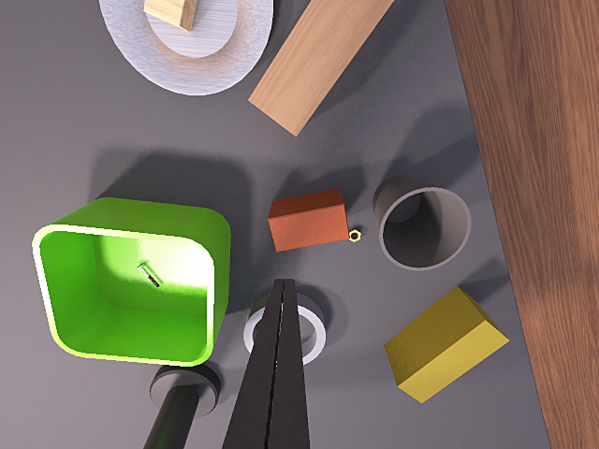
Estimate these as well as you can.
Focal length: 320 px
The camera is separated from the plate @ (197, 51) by 11.0 in.
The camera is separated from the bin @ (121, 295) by 14.9 in.
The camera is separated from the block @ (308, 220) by 11.4 in.
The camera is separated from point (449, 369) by 13.5 in.
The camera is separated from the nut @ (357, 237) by 13.7 in.
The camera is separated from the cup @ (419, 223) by 12.7 in.
